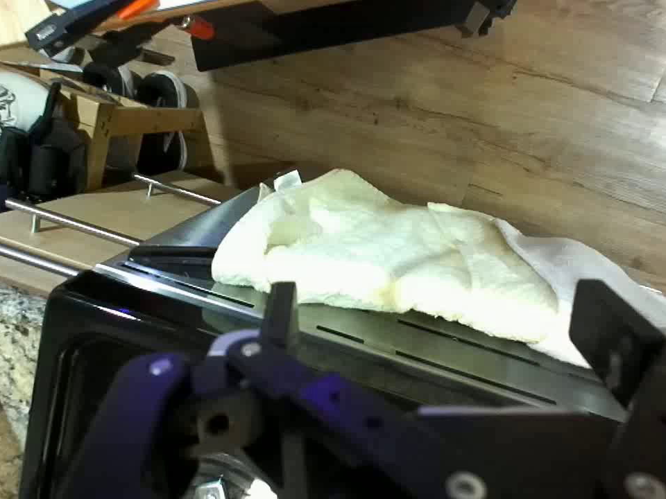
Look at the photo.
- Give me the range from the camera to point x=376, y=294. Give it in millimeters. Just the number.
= 387
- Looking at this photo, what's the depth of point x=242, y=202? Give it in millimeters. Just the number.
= 607
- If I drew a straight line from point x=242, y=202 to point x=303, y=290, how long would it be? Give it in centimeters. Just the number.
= 24.7
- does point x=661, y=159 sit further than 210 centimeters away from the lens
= No
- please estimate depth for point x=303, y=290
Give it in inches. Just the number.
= 15.5
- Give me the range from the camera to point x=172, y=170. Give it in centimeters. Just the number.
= 114.5
